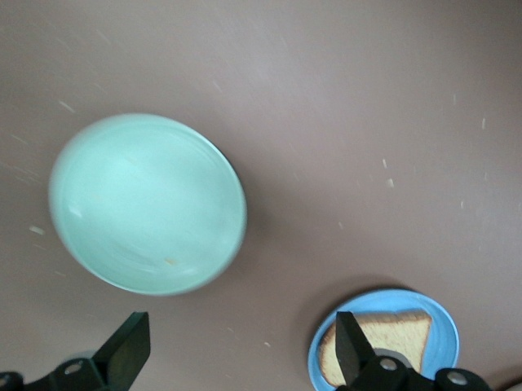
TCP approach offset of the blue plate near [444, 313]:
232 mm
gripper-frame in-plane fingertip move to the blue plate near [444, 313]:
Right 244 mm and down 106 mm
